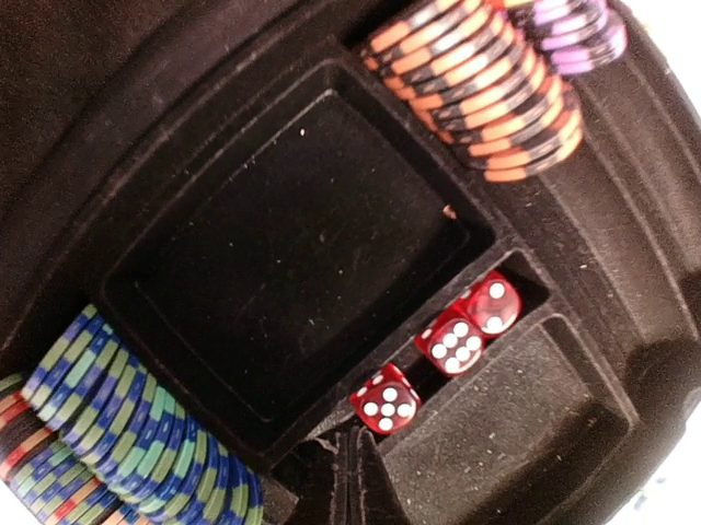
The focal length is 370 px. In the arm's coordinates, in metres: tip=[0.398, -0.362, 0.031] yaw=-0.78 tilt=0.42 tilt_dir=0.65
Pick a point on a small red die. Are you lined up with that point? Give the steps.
Small red die: at (386, 404)
Going straight down, the gripper lands at: (345, 419)
Error right in the image ≈ 0.011 m
Error up in the image ≈ 0.008 m
Image right, in the arm's axes = (cos(yaw), sin(yaw)) = (cos(-0.78), sin(-0.78)) = (0.711, -0.703)
Image up, in the arm's axes = (-sin(yaw), cos(yaw)) = (0.703, 0.711)
Move = error right × image right + error up × image up = 0.011 × (0.711, -0.703) + 0.008 × (0.703, 0.711) = (0.013, -0.002) m
Target = tip + move = (0.398, -0.362) + (0.013, -0.002) = (0.411, -0.364) m
Length of the move = √(0.013² + (-0.002)²) = 0.013 m
Lined up (within 0.02 m)? 0.013 < 0.02, so yes
